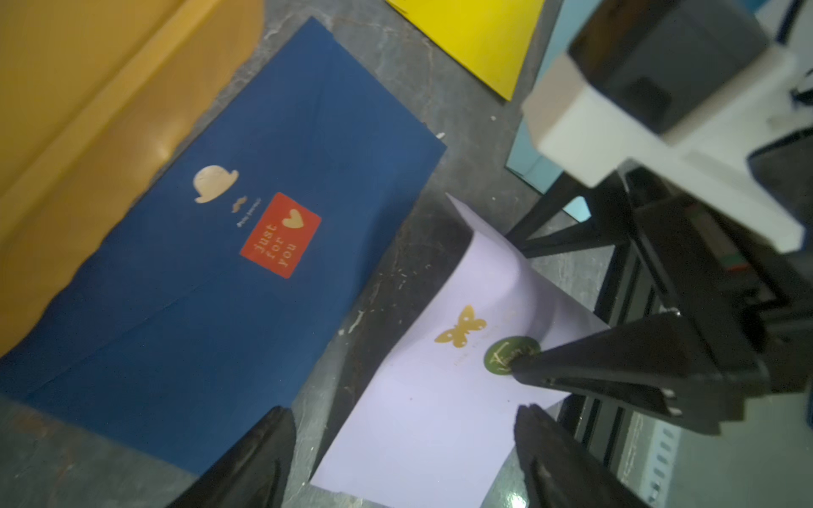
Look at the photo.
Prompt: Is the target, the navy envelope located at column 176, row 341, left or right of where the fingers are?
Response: left

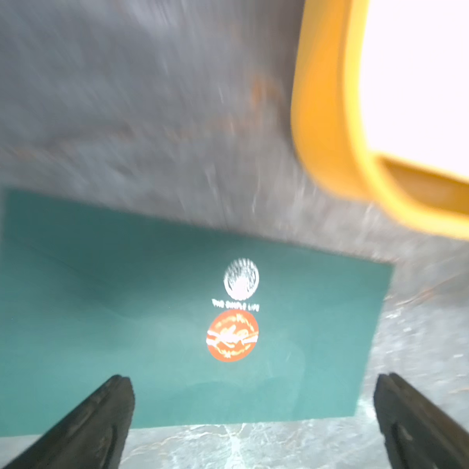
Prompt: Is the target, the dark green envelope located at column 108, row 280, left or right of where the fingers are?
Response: left

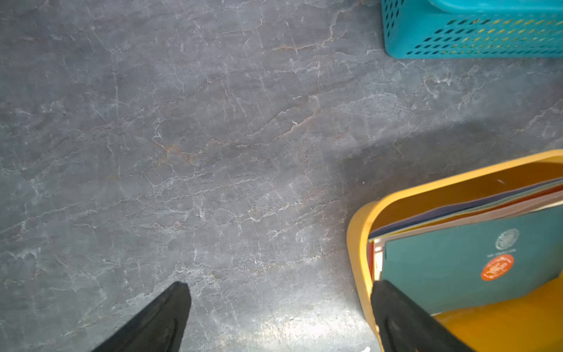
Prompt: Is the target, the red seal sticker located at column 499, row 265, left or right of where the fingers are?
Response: right

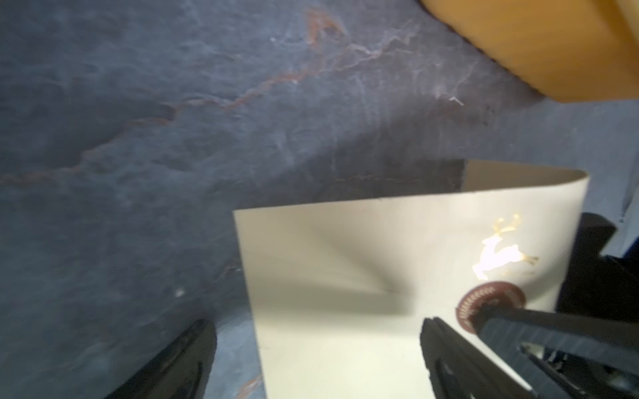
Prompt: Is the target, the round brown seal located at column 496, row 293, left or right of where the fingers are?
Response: right

